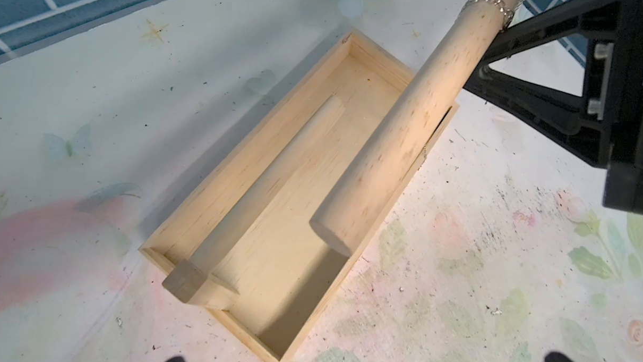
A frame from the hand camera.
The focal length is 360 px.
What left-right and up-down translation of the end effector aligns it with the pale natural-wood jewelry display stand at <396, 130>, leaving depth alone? 1.1 cm to the right / 3.8 cm up.
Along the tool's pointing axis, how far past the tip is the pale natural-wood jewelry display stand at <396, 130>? Approx. 5.6 cm.
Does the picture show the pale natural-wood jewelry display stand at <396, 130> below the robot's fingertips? No.
